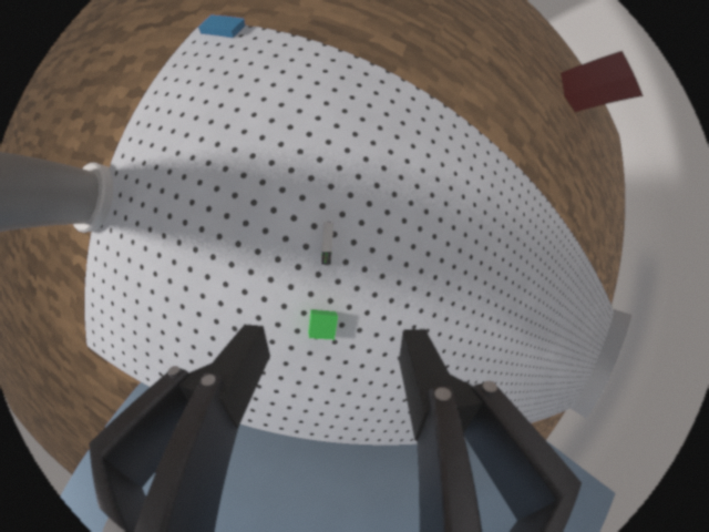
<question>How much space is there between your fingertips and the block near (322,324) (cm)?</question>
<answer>15.3</answer>
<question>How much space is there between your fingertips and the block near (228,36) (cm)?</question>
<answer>38.0</answer>
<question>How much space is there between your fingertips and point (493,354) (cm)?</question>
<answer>37.7</answer>
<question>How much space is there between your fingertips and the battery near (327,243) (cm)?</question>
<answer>15.5</answer>
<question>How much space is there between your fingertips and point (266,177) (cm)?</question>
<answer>19.7</answer>
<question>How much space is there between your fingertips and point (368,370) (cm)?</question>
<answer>21.6</answer>
